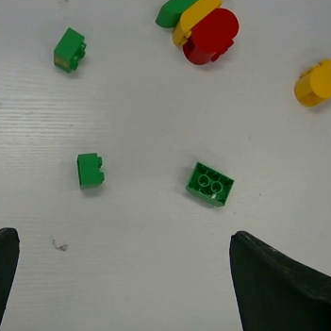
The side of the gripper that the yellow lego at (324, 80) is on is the right.
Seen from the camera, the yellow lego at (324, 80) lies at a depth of 426 mm.
